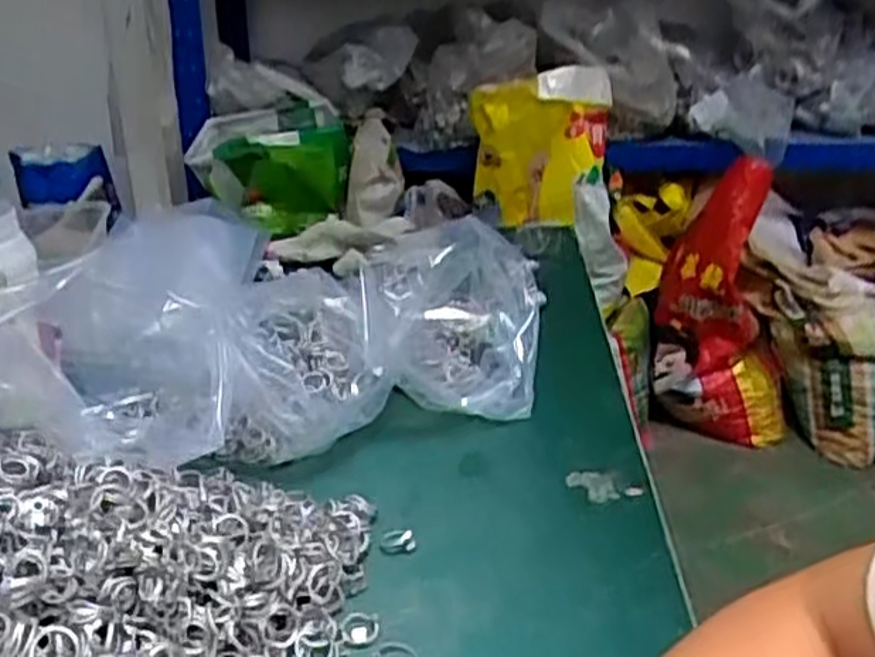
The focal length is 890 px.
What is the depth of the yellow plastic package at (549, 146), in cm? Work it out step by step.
Endpoints: (556, 67), (556, 225)
True size ≈ 32.6 cm
Size in pixels = 225 - 67 = 158 px
Distance = focal length × true size / size in pixels = 890 × 32.6 / 158 = 183.6 cm
